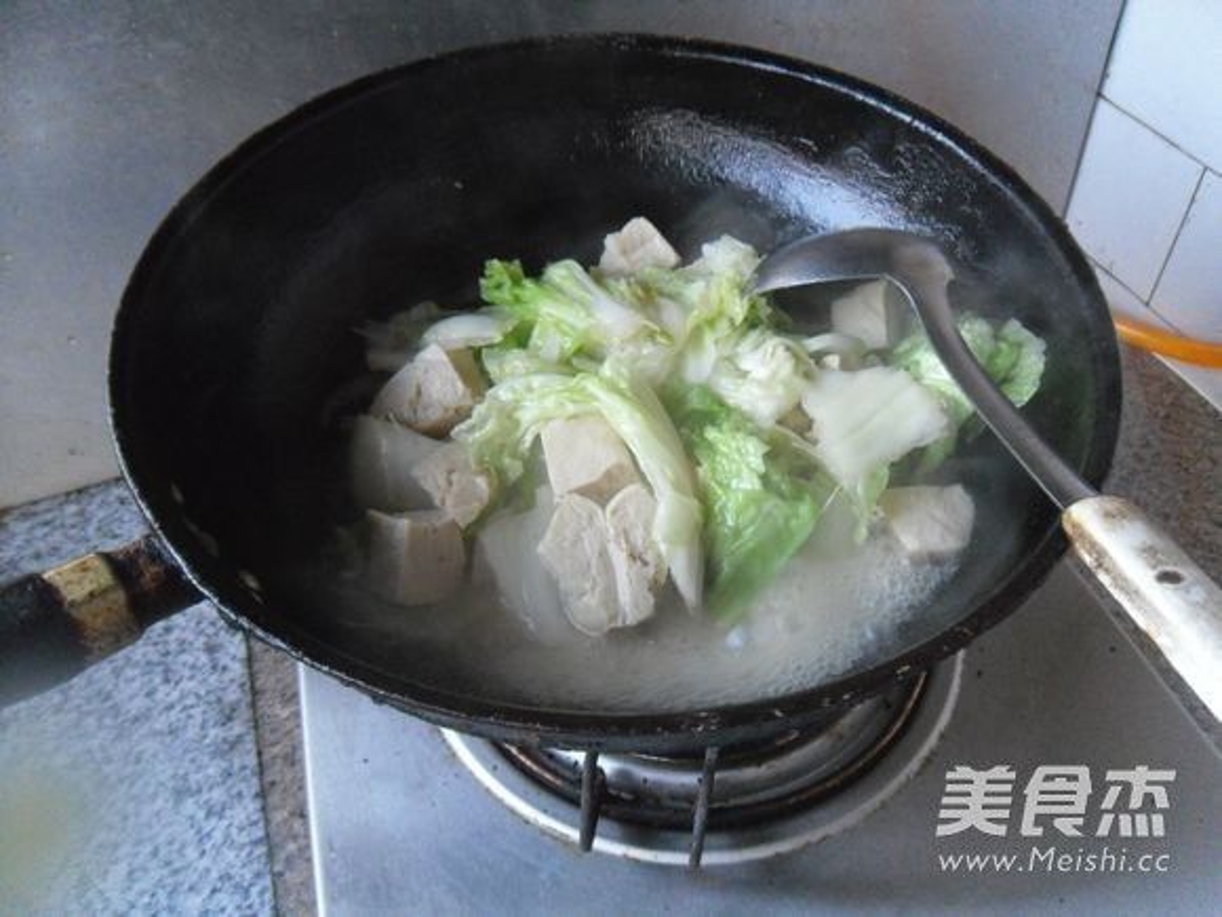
- Compute the real length of the fried tofu piece at (582, 563). Use centimeters. Use a full sentence.
- Along its longest axis, the fried tofu piece at (582, 563) measures 5.1 cm.
- Determine whether the wok rim at (546, 717) or the white tile at (1130, 197) is closer to the camera. Use a full sentence.
- Of the white tile at (1130, 197) and the wok rim at (546, 717), the one nearer the lens is the wok rim.
- What is the true length of the wok rim at (546, 717), not its size in pixels, in centimeters? Use a full sentence.
- At its longest, the wok rim at (546, 717) measures roughly 29.7 cm.
